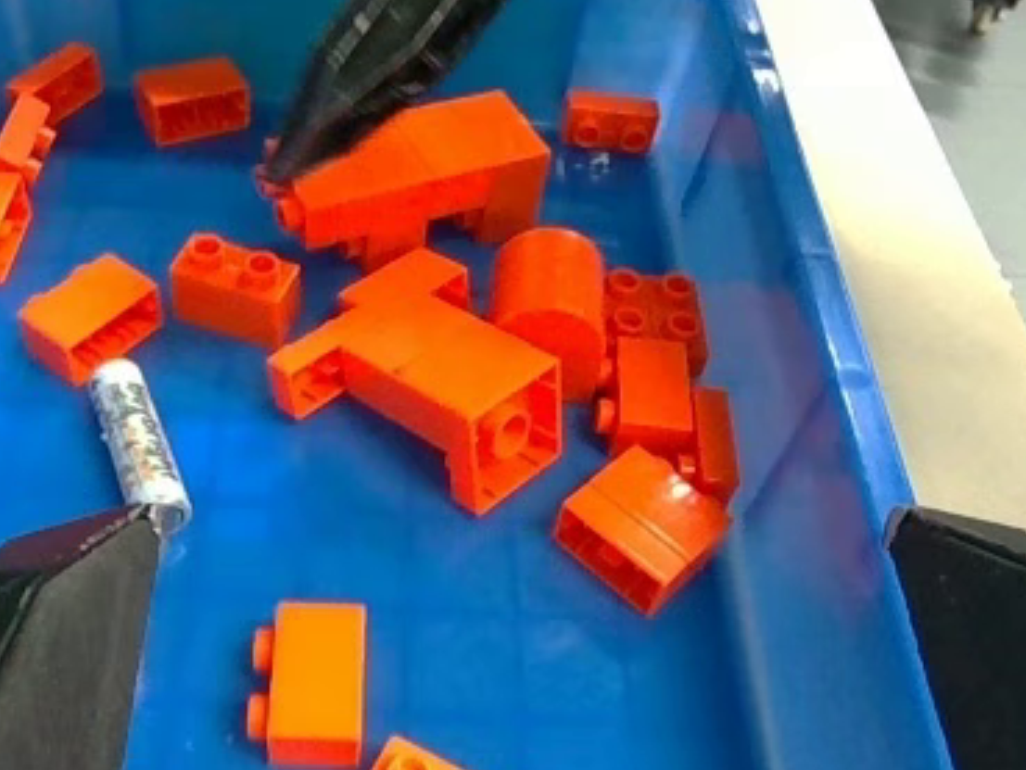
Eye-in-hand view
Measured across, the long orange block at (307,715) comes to 1.8 cm.
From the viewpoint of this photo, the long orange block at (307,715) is 20.9 cm away.
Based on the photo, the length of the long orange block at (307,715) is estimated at 3.1 cm.
